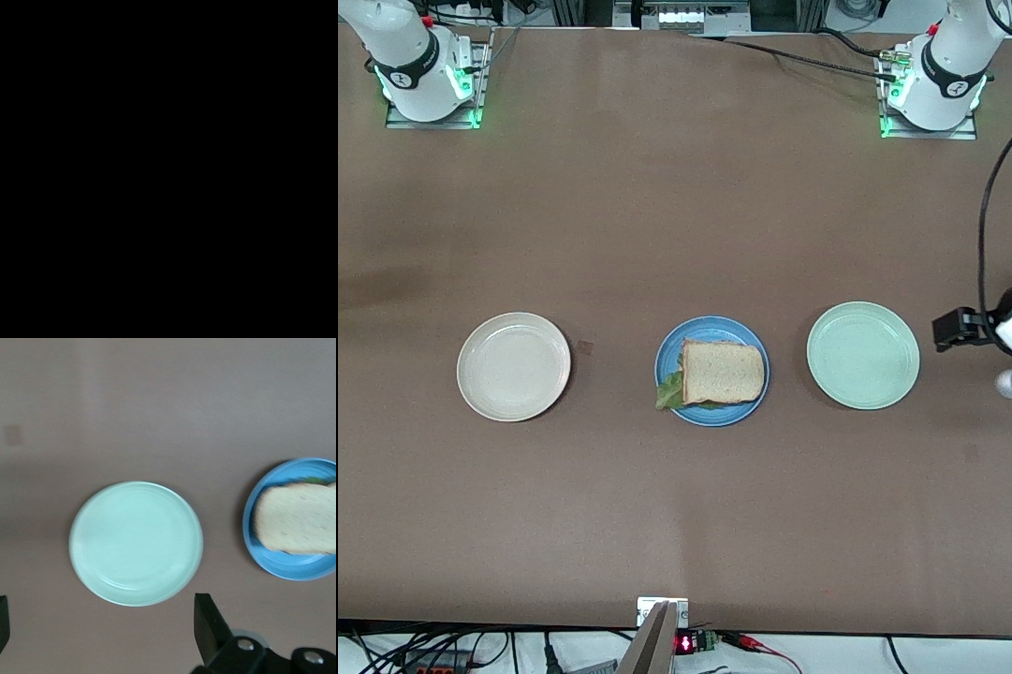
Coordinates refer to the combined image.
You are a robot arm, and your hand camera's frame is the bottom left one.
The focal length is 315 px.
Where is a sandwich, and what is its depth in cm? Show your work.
Position in the image: (307, 519)
Endpoints: (316, 479), (316, 552)
Apparent size = 552 - 479 = 73 px
Real size ~ 11.2 cm
Depth = focal length * real size / apparent size = 315 * 11.2 / 73 = 48.3 cm
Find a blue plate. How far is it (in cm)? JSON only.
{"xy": [290, 565], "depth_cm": 50.9}
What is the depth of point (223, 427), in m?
0.479
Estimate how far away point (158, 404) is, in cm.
46.7
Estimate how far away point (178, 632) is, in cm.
53.0
